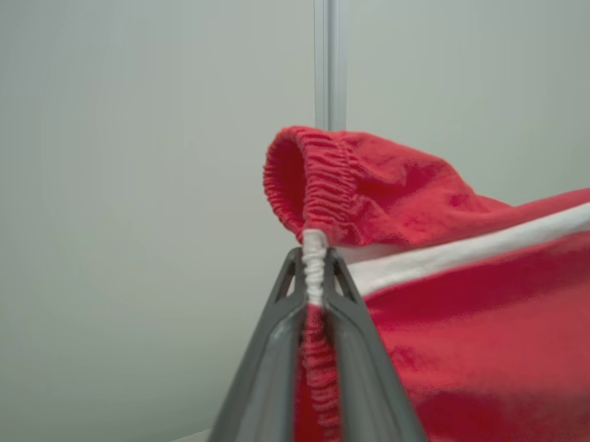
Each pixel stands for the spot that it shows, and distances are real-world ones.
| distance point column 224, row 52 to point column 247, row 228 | 30.7 centimeters |
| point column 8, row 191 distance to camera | 46.3 centimeters |
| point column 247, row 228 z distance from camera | 59.9 centimeters |
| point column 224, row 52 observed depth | 51.3 centimeters |
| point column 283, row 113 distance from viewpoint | 56.7 centimeters |
